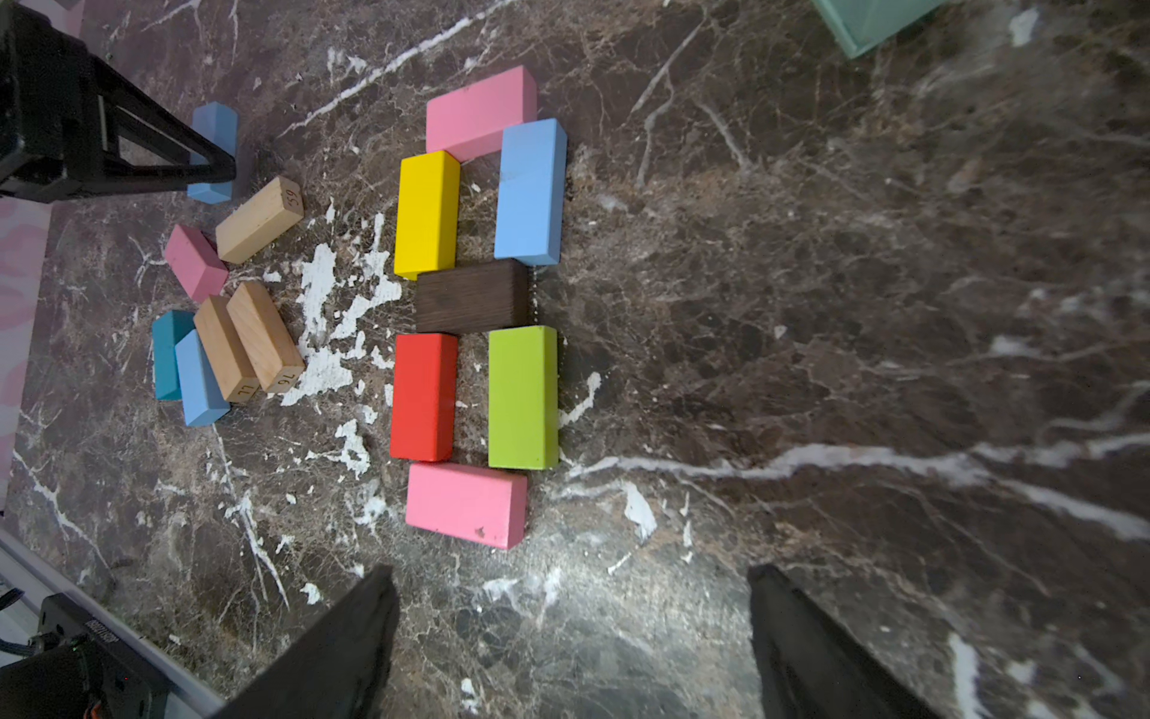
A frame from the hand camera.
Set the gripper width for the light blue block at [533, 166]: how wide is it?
Looks like 3.2 centimetres.
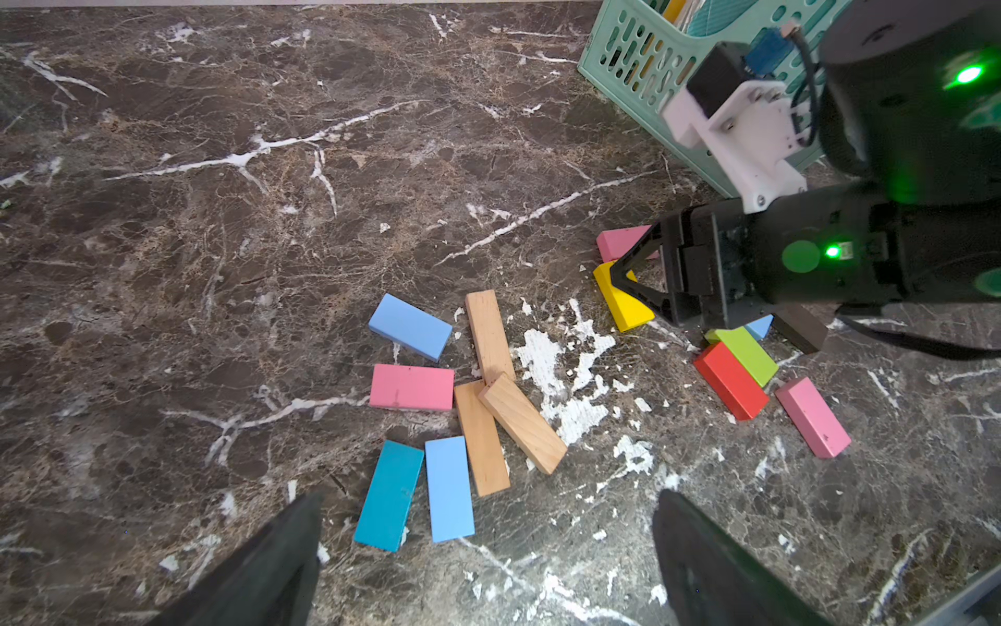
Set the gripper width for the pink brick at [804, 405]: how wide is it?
Looks like 3.4 centimetres.
